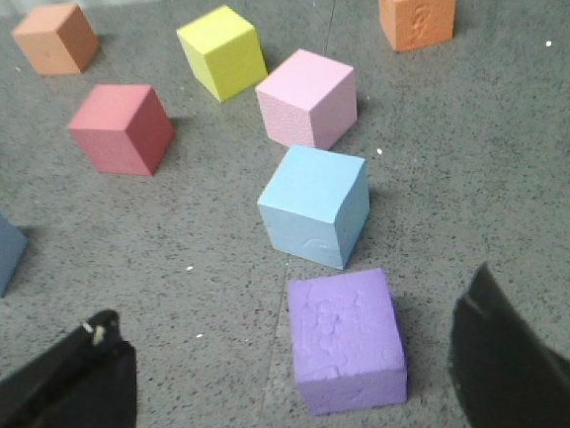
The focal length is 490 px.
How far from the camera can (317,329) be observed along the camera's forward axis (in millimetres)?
272

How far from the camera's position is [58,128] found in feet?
1.75

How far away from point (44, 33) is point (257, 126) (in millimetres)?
284

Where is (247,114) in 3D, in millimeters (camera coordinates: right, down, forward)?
(-38, -101, 490)

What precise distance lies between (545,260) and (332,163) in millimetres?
158

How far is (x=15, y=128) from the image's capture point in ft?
1.80

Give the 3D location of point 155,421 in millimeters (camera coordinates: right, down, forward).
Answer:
(-84, 134, 318)

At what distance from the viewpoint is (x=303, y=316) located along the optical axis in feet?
0.91

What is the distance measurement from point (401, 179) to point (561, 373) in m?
0.33

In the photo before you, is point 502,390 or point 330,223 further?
point 330,223

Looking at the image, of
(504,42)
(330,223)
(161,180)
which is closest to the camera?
(330,223)

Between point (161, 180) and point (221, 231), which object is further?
point (161, 180)

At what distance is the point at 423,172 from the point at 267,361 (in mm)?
197

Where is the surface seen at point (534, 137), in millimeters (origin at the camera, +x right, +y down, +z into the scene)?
(204, -62, 402)

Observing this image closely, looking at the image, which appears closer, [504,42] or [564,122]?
[564,122]

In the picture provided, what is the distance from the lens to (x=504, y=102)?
0.43 meters

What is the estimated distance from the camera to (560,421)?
7.5 cm

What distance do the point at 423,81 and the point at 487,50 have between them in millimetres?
72

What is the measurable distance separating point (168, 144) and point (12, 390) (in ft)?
1.38

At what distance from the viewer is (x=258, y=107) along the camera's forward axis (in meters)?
0.49

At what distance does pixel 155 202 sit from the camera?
0.44m

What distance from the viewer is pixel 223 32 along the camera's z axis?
47.8 centimetres

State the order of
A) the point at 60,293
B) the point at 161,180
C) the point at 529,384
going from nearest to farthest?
the point at 529,384 → the point at 60,293 → the point at 161,180
